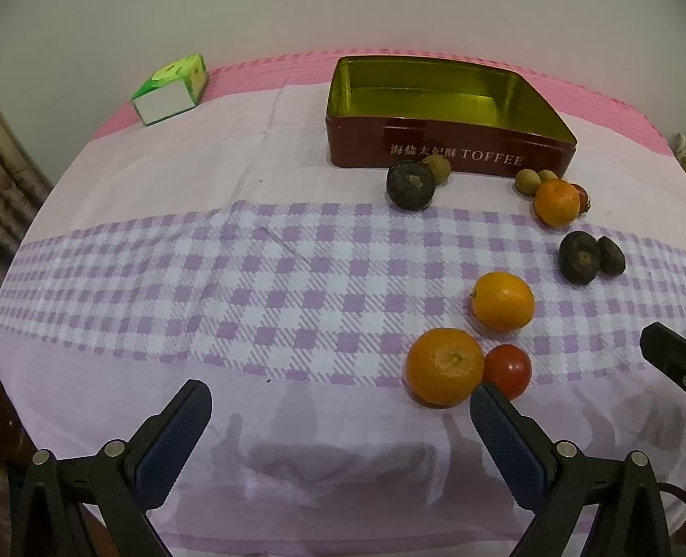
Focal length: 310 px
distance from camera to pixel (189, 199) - 25.7 cm
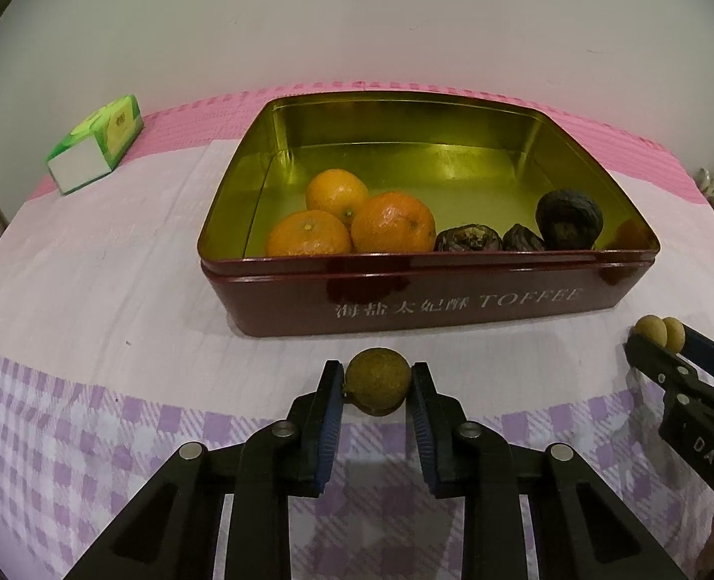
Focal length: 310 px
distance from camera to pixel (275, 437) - 7.5 cm
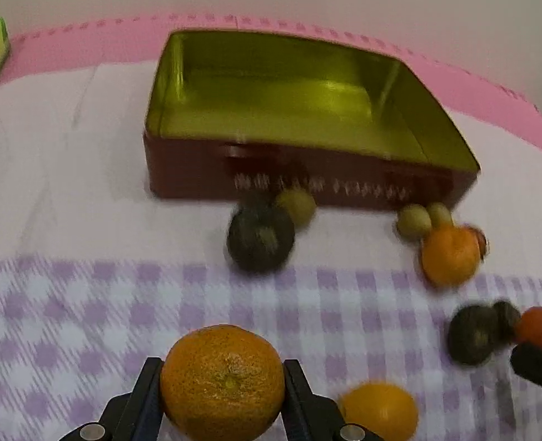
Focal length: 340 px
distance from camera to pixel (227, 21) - 42.0 cm
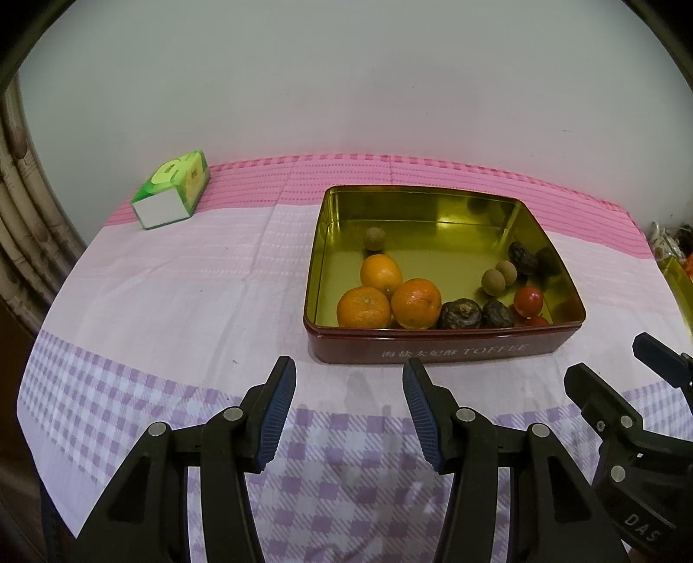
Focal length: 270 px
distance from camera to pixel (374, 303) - 19.6 cm
